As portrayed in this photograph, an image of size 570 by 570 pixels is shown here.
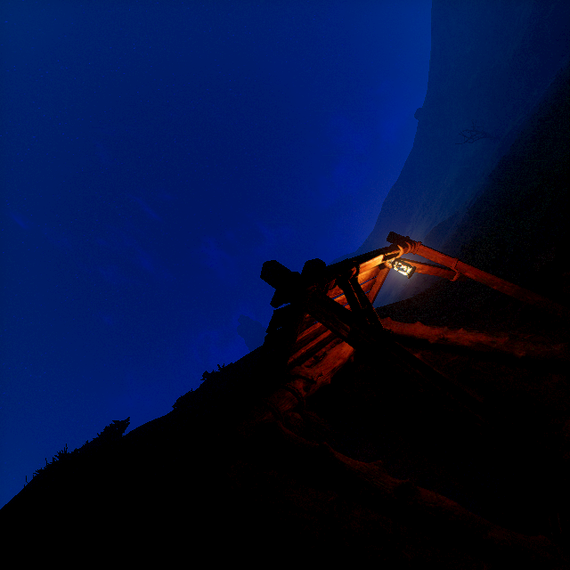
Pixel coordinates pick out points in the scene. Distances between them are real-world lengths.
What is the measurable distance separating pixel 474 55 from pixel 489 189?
46120mm

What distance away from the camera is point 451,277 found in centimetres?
638

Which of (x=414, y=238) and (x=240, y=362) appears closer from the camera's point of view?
(x=240, y=362)

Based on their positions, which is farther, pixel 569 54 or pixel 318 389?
pixel 569 54

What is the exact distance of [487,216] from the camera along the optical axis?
2144 cm

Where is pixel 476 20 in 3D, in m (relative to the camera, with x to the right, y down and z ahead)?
(38.08, -52.82, 56.81)

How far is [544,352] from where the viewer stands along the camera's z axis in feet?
18.6

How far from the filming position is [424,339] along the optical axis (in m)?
6.98

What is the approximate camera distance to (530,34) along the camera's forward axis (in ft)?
127

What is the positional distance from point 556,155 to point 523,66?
132 feet

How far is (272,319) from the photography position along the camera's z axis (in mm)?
3666

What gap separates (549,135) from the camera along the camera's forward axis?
16.7 m

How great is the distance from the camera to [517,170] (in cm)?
2080

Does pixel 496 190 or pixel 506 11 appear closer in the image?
pixel 496 190

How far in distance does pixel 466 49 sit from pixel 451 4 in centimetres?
1446

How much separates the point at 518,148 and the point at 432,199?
53.4 m

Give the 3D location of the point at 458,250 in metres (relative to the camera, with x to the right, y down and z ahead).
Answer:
(15.96, -3.16, 26.25)

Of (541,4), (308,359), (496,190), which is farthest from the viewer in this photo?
(541,4)

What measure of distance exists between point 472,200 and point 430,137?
169ft

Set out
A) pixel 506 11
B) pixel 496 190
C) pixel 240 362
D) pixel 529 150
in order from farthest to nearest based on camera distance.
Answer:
pixel 506 11
pixel 496 190
pixel 529 150
pixel 240 362

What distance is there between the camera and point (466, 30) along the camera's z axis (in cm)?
6116

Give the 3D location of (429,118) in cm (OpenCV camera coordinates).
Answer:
(3885, -4459, 7650)

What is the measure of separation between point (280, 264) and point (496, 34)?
73315 millimetres
